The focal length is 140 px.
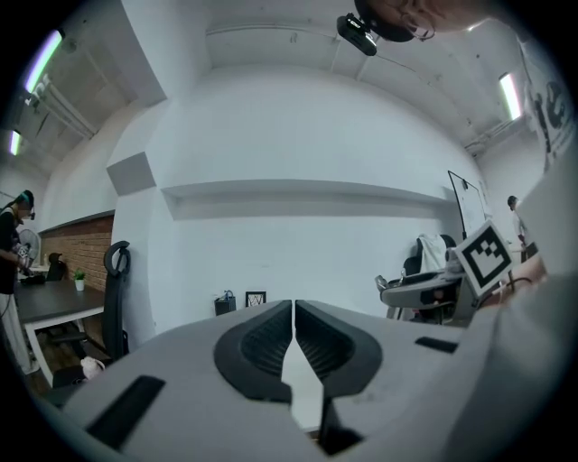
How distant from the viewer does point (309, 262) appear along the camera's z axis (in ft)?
2.572

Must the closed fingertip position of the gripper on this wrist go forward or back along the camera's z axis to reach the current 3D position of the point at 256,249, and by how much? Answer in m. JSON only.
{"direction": "forward", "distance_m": 0.655}

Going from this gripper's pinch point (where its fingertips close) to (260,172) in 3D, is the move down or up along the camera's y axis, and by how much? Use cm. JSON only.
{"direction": "up", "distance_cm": 35.2}

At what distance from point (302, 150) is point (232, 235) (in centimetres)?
64.0

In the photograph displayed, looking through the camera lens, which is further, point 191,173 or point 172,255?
point 172,255

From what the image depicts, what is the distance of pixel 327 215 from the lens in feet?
2.801

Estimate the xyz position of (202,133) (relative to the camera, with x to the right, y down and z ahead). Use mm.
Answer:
(-555, -614, 672)

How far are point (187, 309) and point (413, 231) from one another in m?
1.752

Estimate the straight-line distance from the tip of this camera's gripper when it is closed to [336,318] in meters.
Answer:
0.042

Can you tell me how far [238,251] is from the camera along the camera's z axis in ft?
2.463

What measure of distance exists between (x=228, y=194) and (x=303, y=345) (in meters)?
0.878

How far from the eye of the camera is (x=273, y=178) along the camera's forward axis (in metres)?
0.670

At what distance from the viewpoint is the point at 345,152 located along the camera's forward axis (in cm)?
74.2

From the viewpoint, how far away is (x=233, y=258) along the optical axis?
0.740 metres

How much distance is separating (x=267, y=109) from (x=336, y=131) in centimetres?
48.9

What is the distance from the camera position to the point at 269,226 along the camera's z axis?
798mm

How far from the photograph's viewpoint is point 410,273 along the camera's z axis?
796 millimetres

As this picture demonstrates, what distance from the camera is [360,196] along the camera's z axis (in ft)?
2.999

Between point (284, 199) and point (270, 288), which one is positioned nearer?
point (270, 288)

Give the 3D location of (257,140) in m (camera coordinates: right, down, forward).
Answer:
(-0.186, -0.523, 0.695)

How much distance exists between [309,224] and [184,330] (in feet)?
2.634

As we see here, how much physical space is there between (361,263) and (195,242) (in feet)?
3.462

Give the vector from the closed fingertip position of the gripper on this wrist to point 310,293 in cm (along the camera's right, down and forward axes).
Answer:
(11.0, 31.9, 63.9)

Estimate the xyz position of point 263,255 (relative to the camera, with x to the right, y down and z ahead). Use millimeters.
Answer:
(-153, 147, 762)
